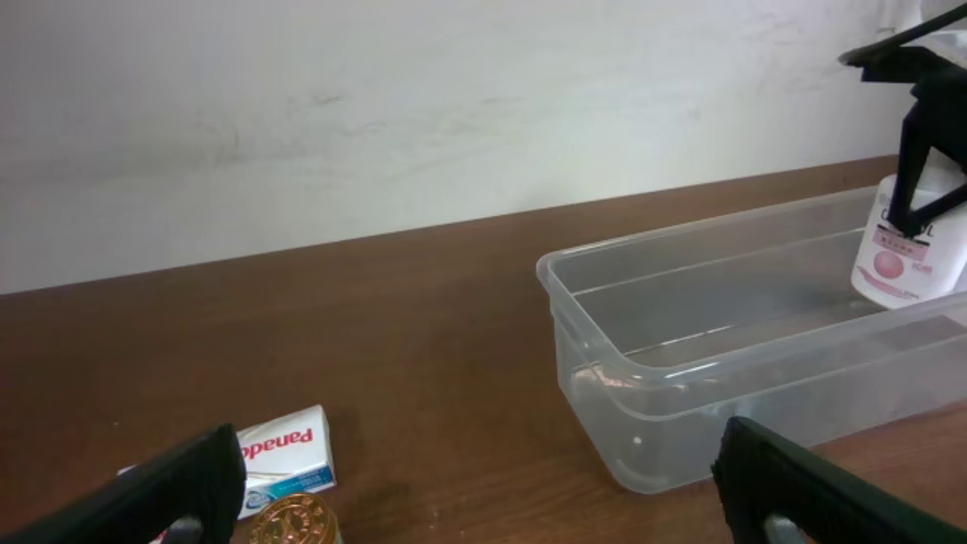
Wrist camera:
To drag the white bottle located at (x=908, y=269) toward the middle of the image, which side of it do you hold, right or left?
Left.
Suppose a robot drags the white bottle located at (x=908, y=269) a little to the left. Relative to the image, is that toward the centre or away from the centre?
Toward the centre.
